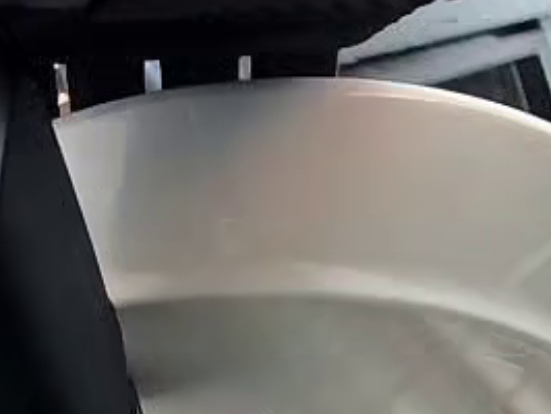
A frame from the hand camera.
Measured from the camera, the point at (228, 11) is 0.073 m away.
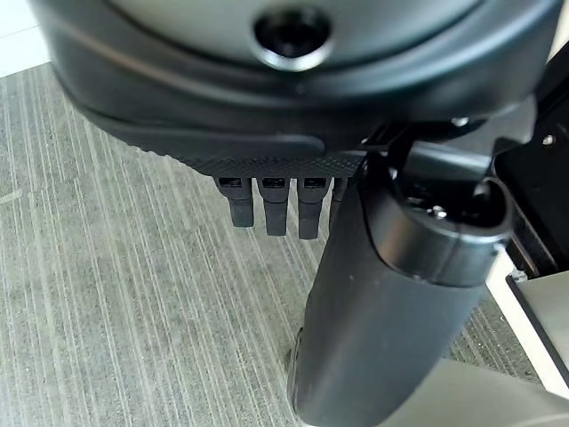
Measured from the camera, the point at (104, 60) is 0.043 m away.
